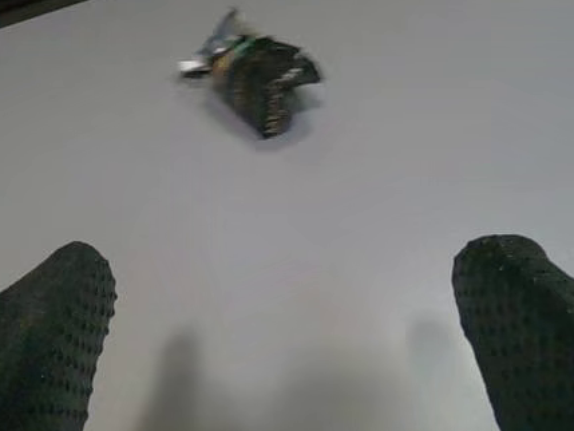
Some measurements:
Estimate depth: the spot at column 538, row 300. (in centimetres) 8.0 cm
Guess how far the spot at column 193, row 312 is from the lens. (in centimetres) 17.4 cm
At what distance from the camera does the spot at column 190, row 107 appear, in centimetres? 28.9 cm
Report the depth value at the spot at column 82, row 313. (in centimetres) 8.2 cm
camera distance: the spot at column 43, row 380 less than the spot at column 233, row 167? yes
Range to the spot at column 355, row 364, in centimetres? 15.2 cm
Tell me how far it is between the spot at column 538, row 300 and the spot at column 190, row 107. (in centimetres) 23.7 cm
